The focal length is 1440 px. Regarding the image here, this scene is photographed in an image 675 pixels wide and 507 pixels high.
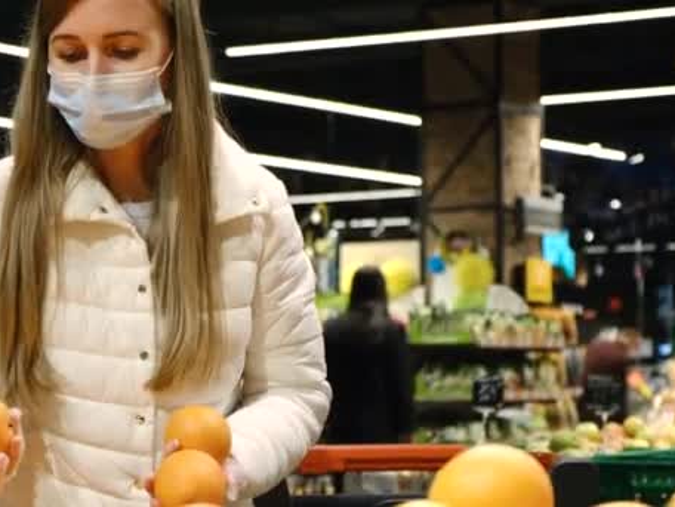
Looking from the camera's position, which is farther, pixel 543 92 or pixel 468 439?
pixel 543 92

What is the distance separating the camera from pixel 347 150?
2194 cm

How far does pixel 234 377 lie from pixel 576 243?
23139 mm

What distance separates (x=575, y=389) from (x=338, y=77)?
6.92m

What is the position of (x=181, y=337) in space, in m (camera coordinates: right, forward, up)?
(-0.19, 1.79, -0.10)

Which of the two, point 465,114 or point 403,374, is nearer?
point 403,374

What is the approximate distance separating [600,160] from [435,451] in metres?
19.8

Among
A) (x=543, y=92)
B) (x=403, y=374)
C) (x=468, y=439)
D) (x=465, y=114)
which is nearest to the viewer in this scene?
(x=403, y=374)

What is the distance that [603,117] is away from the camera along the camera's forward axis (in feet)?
64.1

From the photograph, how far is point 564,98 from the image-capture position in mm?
12155

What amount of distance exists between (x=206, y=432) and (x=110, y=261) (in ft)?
1.32

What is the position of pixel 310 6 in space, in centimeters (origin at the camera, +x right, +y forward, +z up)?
(-25, 1324, 227)

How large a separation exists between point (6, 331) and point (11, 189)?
19 cm

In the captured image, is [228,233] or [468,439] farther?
[468,439]

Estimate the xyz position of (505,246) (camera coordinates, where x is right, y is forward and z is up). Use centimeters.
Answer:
(144, 1237, 6)

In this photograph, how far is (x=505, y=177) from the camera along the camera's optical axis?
1267 centimetres

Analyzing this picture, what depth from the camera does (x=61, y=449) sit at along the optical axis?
5.98 ft

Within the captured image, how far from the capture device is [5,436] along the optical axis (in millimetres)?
1508

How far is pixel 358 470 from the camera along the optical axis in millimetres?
3573

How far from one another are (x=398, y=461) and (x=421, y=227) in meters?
9.83

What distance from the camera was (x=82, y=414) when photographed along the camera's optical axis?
5.96 feet

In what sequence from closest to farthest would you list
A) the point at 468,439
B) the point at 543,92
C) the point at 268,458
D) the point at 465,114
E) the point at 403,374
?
the point at 268,458 → the point at 403,374 → the point at 468,439 → the point at 465,114 → the point at 543,92

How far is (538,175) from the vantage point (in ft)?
42.8
